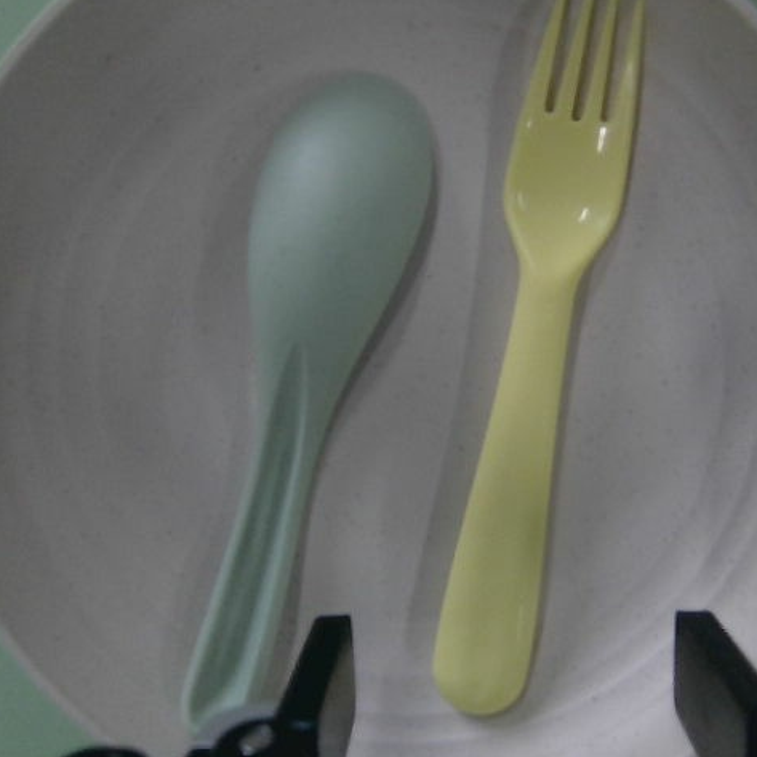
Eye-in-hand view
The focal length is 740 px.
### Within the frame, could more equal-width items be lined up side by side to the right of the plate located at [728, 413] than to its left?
No.

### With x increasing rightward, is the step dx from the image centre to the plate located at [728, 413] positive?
Yes.

